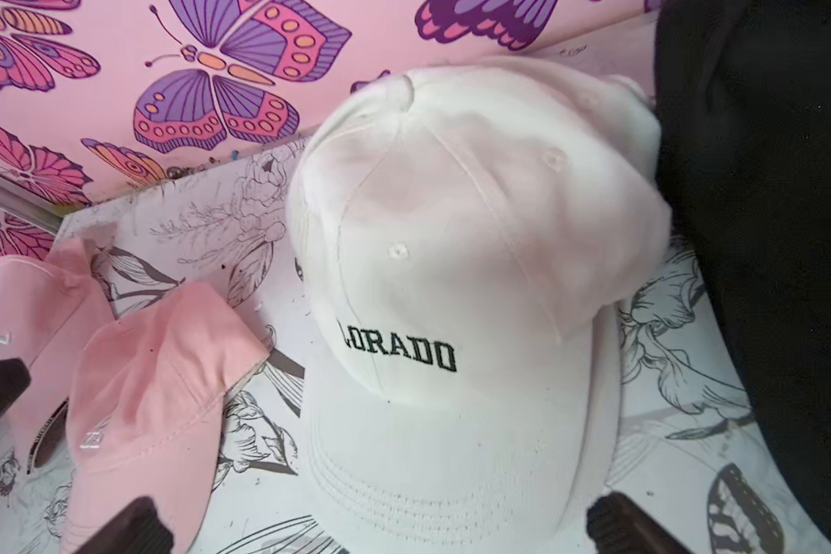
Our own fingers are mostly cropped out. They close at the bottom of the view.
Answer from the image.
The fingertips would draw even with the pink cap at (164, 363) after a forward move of 20.6 centimeters.
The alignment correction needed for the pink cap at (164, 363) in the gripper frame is 16.1 centimeters left and 12.0 centimeters down.
